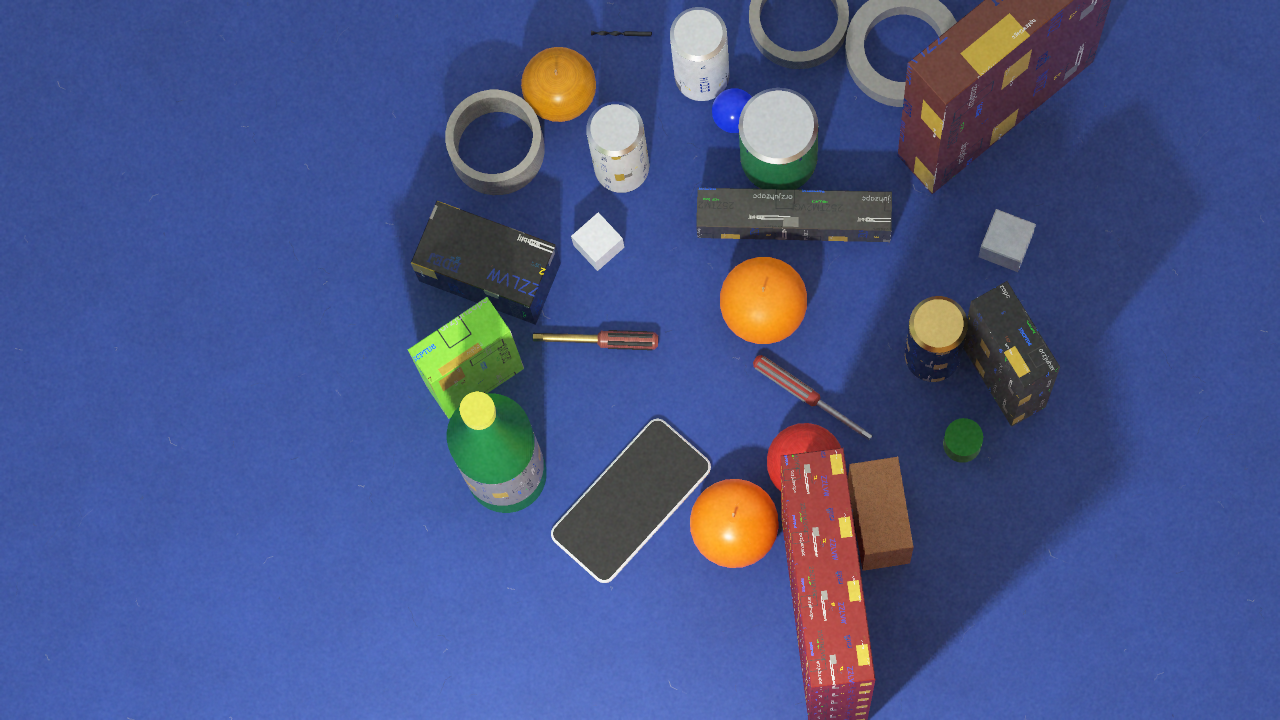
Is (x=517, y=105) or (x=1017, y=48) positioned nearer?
(x=1017, y=48)

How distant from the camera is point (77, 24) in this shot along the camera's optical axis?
325.5cm

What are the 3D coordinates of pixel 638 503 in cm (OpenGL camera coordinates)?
(-0.1, -13.5, -311.8)

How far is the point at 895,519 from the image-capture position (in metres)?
3.017

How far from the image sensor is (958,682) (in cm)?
307.6

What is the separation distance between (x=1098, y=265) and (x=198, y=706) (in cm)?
94.4

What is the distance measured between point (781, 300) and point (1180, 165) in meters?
0.415

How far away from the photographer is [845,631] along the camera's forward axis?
2770 millimetres

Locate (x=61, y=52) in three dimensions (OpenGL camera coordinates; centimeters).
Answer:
(-56.6, 30.1, -324.9)

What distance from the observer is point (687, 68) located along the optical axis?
3.111m

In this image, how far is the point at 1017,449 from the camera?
3.121m

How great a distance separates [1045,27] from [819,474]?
1.491 feet

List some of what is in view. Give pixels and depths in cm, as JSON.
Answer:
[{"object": "box", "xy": [486, 262], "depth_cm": 310.8}, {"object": "cylinder", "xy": [963, 440], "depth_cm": 309.1}]

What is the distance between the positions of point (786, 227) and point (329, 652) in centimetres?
58.6

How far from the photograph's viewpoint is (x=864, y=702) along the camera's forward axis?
291.4cm

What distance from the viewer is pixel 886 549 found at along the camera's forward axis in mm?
3012

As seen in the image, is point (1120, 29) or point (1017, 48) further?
point (1120, 29)
